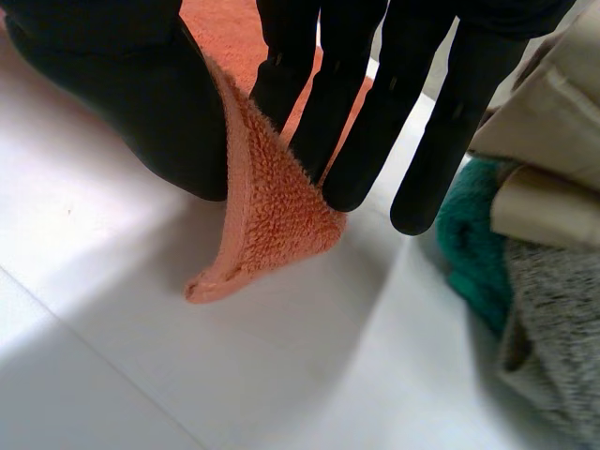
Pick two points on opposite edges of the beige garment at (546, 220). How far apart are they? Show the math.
Actual size ≈ 2.6 cm
Endpoints: (542, 244), (556, 177)
Size in the image = sqrt((556 - 542)^2 + (244 - 177)^2) = 68 px
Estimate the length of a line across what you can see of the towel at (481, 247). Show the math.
Actual size ≈ 2.9 cm
Endpoints: (443, 251), (503, 245)
Size in the image = sqrt((503 - 443)^2 + (251 - 245)^2) = 60 px
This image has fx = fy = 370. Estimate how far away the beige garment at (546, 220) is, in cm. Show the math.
Distance = focal length * actual size / size in the image = 370 * 2.6 / 68 = 14.1 cm
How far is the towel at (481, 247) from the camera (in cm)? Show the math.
Distance = focal length * actual size / size in the image = 370 * 2.9 / 60 = 17.9 cm
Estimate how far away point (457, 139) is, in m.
0.115
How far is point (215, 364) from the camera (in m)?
0.114
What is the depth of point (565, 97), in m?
0.109
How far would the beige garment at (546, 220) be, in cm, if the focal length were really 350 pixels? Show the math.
Distance = focal length * actual size / size in the image = 350 * 2.6 / 68 = 13.4 cm
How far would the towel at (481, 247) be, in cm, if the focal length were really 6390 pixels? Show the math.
Distance = focal length * actual size / size in the image = 6390 * 2.9 / 60 = 308.9 cm
